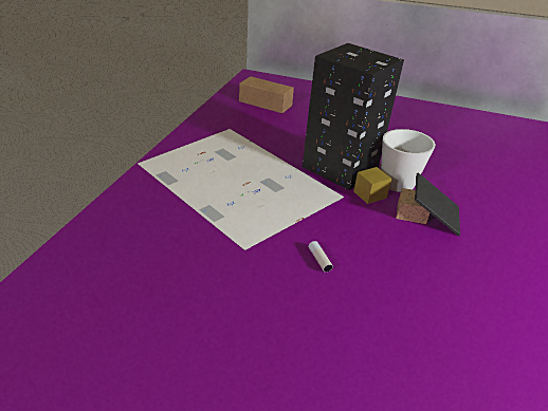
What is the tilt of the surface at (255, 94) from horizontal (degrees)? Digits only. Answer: 90
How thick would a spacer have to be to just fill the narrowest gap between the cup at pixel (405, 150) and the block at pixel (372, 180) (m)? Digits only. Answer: 0.012
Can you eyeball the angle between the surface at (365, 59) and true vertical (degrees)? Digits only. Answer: 90
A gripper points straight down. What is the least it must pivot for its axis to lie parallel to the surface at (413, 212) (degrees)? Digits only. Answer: 0
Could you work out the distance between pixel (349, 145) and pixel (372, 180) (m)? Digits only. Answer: 0.065
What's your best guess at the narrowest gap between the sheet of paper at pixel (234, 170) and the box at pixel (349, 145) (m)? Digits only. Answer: 0.011
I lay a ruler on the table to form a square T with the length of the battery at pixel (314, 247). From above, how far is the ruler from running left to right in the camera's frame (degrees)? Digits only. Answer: 23
